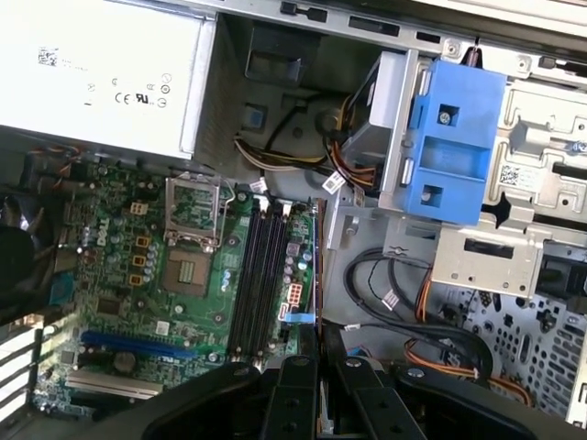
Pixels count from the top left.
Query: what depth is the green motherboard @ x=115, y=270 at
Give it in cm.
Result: 34.4 cm
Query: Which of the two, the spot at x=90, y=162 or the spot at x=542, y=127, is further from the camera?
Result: the spot at x=90, y=162
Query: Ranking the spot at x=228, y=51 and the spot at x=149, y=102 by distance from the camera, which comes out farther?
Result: the spot at x=228, y=51
